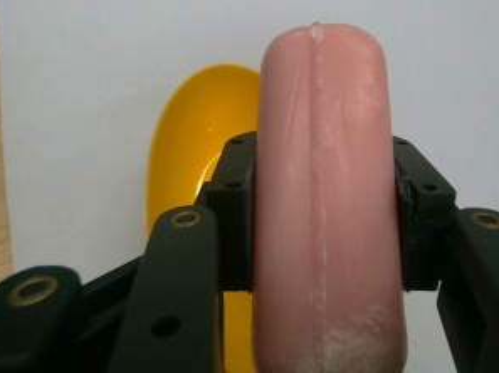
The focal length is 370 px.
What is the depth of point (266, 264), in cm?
8.0
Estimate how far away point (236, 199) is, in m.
0.080
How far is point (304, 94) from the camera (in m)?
0.087
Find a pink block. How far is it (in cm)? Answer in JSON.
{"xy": [328, 301], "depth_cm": 7.3}
